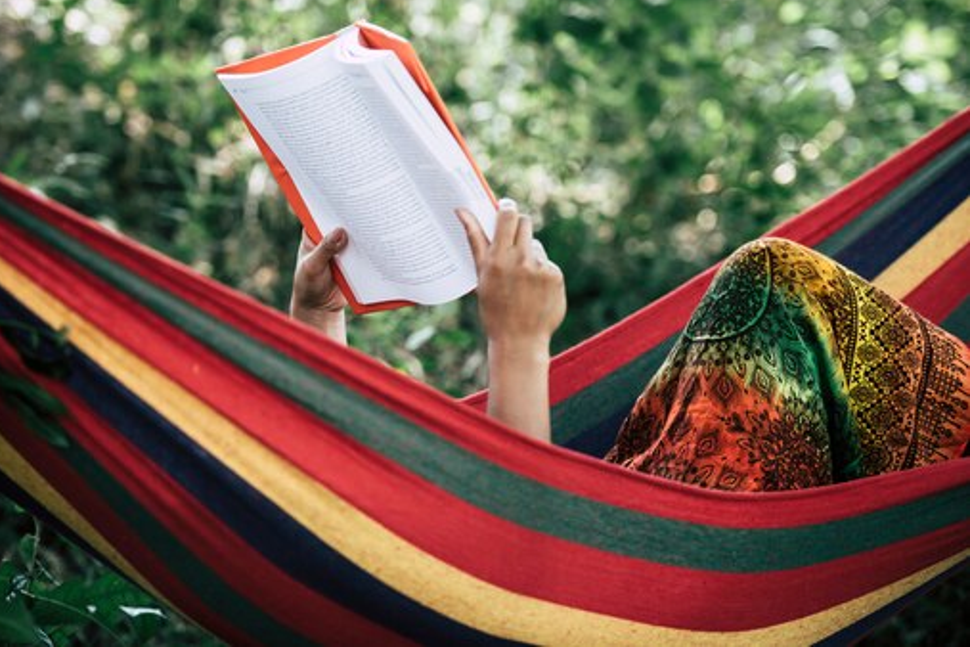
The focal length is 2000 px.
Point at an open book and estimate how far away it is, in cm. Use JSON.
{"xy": [368, 161], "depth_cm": 139.9}
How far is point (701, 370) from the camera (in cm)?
147.0
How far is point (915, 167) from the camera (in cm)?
178.2
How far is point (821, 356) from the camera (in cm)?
147.7
